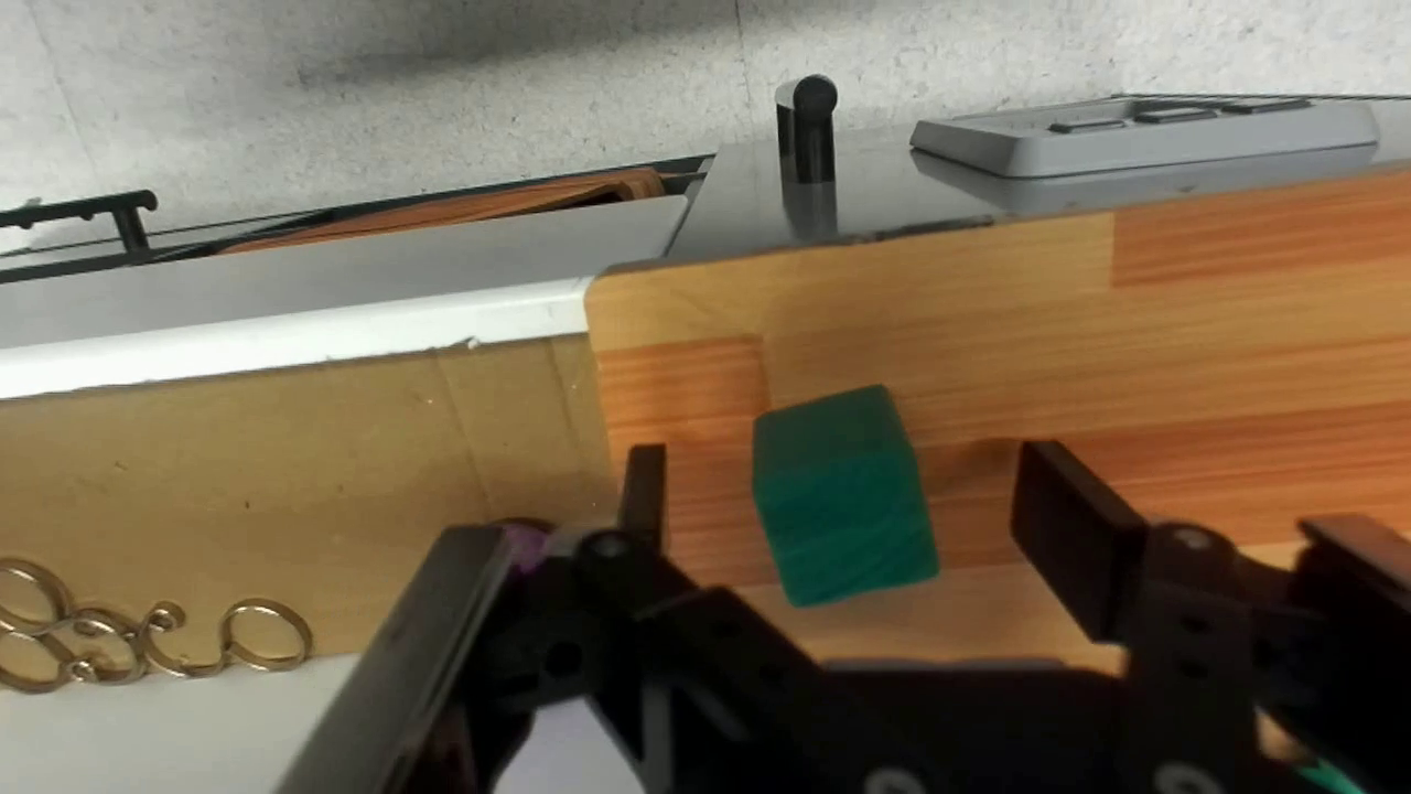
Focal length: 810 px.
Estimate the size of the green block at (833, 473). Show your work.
Actual span ≈ 4.1 cm
Edges: (816, 400), (861, 591)
Apparent span = √((861 - 816)² + (591 - 400)²) = 196 px
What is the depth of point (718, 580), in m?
0.19
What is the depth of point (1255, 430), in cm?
17.0
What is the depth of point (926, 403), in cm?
17.3
